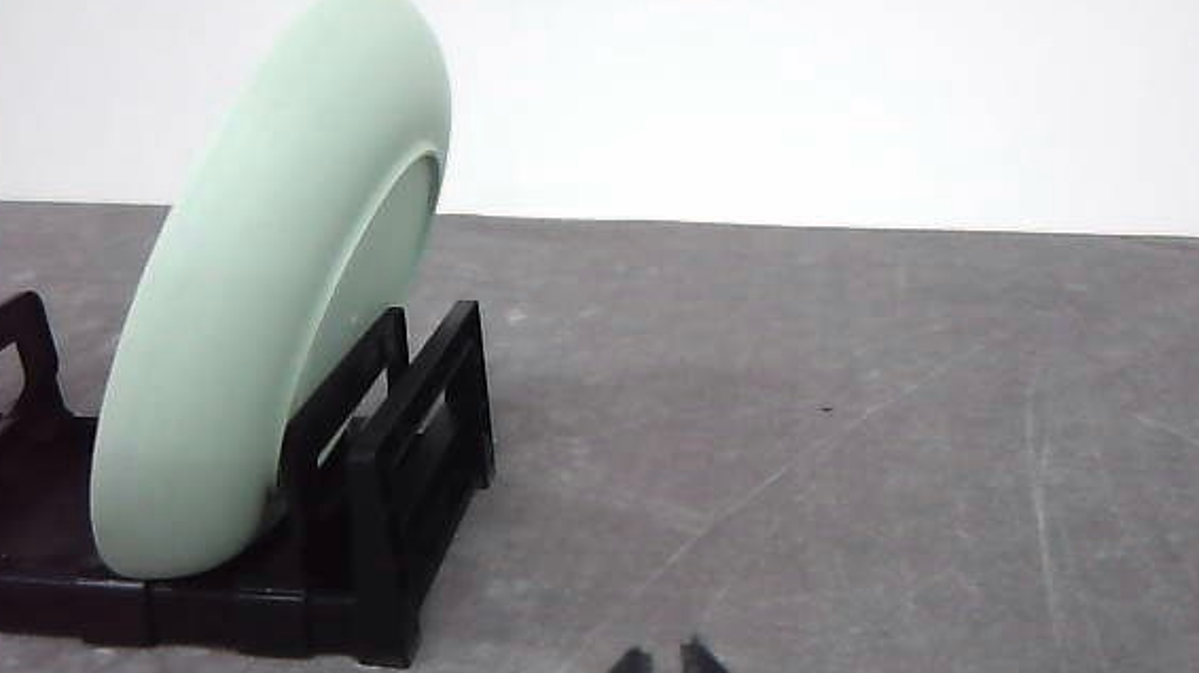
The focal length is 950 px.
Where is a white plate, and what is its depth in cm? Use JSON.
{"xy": [295, 231], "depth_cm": 22.6}
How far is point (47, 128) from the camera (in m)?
0.685
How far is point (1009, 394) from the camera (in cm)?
46.3
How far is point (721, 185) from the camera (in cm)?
67.5
